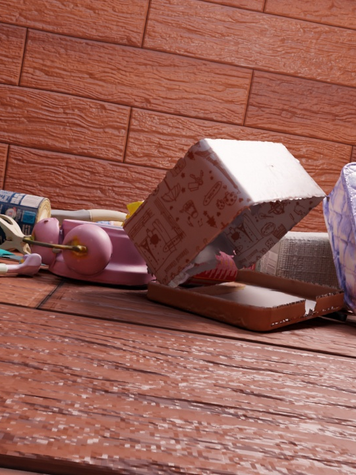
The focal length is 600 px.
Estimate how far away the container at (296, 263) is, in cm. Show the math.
Edge pixels: (255, 266), (339, 283)
True size across the view: about 10.6 cm
Size in pixels = sqrt((339 - 255)^2 + (283 - 266)^2) = 86 px
Distance from the camera = focal length * true size / size in pixels = 600 * 10.6 / 86 = 74.0 cm
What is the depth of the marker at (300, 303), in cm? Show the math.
Edge pixels: (244, 305), (344, 304)
True size across the view: about 10.9 cm
Size in pixels = sqrt((344 - 244)^2 + (305 - 304)^2) = 100 px
Distance from the camera = focal length * true size / size in pixels = 600 * 10.9 / 100 = 65.4 cm
